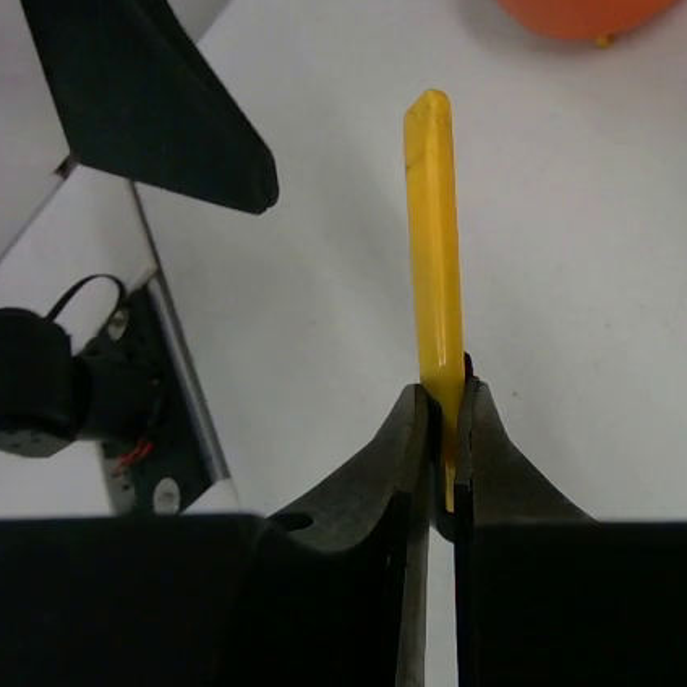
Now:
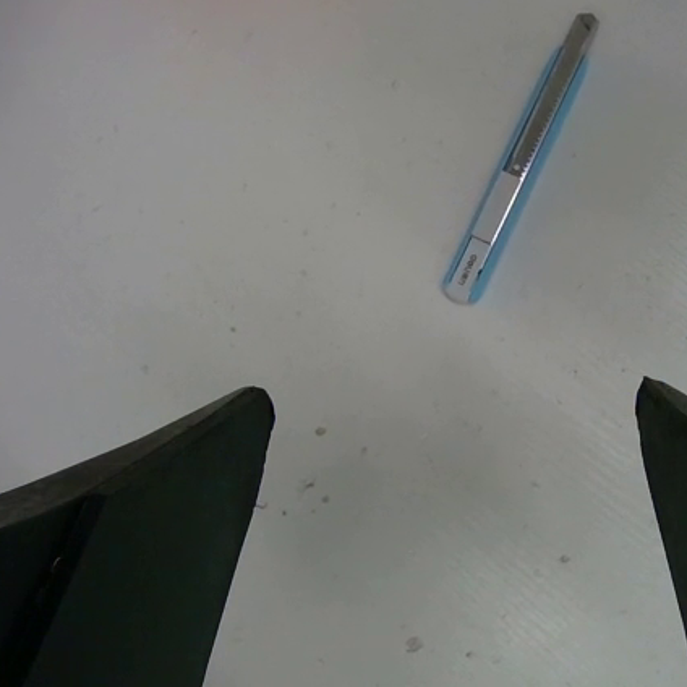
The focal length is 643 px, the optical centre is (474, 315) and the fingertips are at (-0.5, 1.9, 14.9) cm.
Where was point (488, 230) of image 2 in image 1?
out of view
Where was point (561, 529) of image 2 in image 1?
out of view
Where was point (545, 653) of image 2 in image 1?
out of view
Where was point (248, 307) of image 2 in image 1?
[534, 378]
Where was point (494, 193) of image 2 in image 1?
out of view
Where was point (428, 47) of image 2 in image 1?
out of view
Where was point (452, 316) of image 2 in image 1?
out of view
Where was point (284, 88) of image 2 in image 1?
[622, 184]
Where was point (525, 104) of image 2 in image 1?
out of view
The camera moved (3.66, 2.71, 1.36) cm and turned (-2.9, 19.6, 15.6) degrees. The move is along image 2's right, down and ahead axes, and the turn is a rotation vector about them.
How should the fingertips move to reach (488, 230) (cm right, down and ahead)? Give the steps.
In image 1: out of view, so can't triangulate
Depth by eye ≈ 28.7 cm
Right of the camera = (x − centre x) × depth ÷ focal length = (488 − 474) × 28.7 ÷ 643 = 0.6 cm
Down from the camera = (y − centre y) × depth ÷ focal length = (230 − 315) × 28.7 ÷ 643 = -3.8 cm
From the fingertips = (right, down, depth) − fingertips = (0.6, -3.8, 28.7) − (-0.5, 1.9, 14.9) = (1.1, -5.7, 13.8) cm
Between the fingers? no
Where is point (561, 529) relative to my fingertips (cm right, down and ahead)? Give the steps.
In image 1: out of view, so can't triangulate
Depth by eye ≈ 28.2 cm
Right of the camera = (x − centre x) × depth ÷ focal length = (561 − 474) × 28.2 ÷ 643 = 3.8 cm
Down from the camera = (y − centre y) × depth ÷ focal length = (529 − 315) × 28.2 ÷ 643 = 9.4 cm
From the fingertips = (right, down, depth) − fingertips = (3.8, 9.4, 28.2) − (-0.5, 1.9, 14.9) = (4.3, 7.5, 13.3) cm
Between the fingers? no
